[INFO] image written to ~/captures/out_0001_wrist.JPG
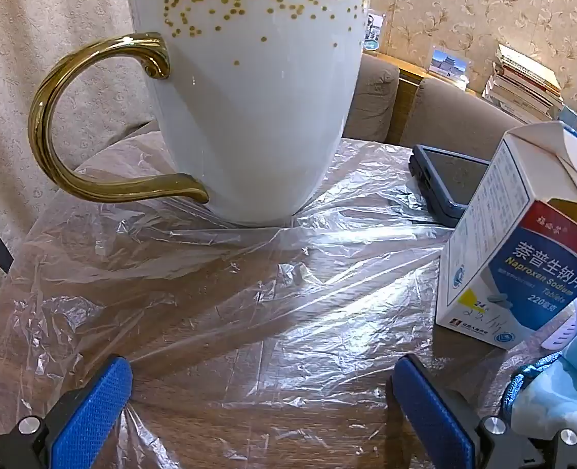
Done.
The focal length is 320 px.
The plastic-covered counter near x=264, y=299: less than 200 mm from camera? yes
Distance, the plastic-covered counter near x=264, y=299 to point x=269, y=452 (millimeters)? ~61 mm
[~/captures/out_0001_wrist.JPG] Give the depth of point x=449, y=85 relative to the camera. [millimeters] ~819 mm
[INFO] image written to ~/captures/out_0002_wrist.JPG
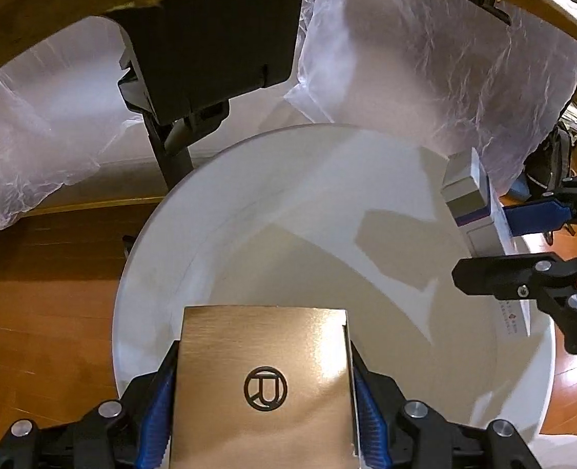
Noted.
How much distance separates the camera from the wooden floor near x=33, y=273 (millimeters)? ~940 mm
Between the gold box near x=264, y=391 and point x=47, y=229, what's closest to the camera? the gold box near x=264, y=391
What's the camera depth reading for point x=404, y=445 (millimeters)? ~63 mm
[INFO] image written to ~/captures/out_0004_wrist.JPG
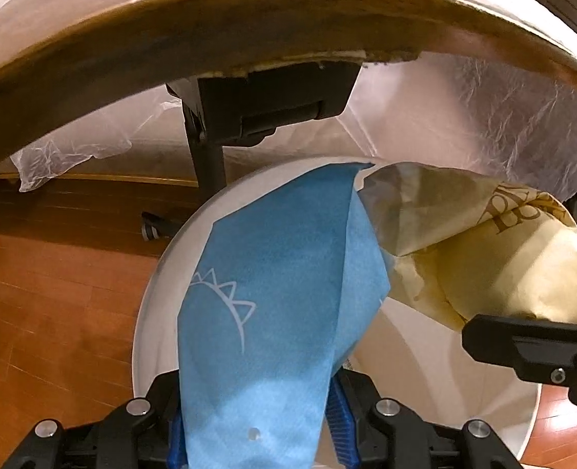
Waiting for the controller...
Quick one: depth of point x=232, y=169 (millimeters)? ~679 mm
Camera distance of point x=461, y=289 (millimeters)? ~102 mm
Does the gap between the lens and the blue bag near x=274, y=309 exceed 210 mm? no
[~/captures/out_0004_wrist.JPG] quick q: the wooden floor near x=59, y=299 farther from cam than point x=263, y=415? yes
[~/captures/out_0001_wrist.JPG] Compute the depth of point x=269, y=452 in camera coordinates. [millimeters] ~86 mm
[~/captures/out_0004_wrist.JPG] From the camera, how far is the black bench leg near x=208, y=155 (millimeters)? ~530 mm
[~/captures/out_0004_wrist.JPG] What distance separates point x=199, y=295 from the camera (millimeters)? ~102 mm
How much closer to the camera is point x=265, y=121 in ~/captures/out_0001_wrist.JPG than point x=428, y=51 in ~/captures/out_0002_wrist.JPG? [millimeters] 254 mm
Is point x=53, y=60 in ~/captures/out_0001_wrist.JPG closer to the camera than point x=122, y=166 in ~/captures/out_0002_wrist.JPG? no
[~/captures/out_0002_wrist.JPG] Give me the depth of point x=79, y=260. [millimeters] ~972 mm
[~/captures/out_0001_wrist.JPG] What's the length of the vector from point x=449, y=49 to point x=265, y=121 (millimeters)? ~1201 mm
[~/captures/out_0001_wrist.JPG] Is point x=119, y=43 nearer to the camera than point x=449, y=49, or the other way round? point x=119, y=43
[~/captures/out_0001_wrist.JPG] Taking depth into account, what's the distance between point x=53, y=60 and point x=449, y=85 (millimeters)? ~1236 mm
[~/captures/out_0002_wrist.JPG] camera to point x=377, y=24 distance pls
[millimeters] ~386 mm
